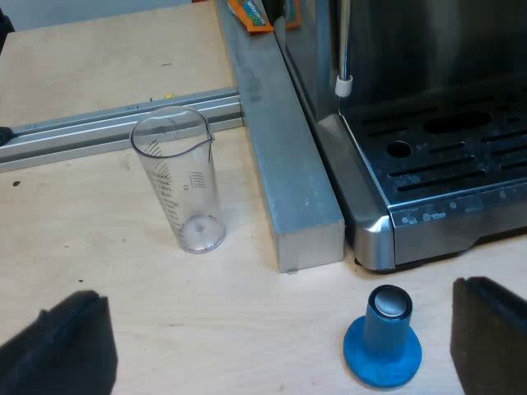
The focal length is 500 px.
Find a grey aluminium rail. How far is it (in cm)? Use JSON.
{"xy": [116, 124], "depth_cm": 48.3}
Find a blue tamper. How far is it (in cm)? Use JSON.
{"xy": [383, 337], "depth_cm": 30.8}
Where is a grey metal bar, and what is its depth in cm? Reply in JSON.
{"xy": [285, 156], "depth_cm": 40.3}
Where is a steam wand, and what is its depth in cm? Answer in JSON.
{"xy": [342, 49], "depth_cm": 38.0}
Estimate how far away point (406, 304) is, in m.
0.296
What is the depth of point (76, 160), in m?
0.497
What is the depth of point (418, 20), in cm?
38.2
